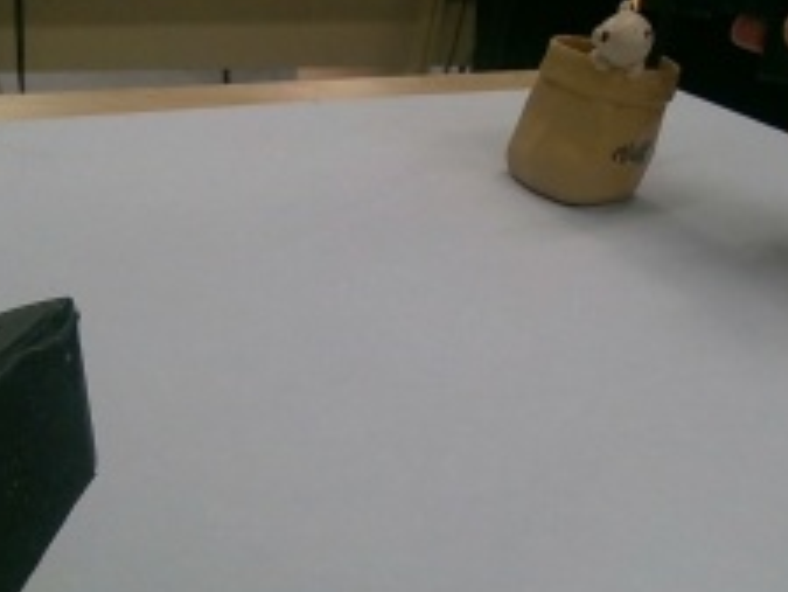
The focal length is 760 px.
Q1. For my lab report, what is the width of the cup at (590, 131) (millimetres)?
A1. My estimate is 73 millimetres.

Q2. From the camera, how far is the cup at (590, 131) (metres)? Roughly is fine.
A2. 0.40 metres from the camera.

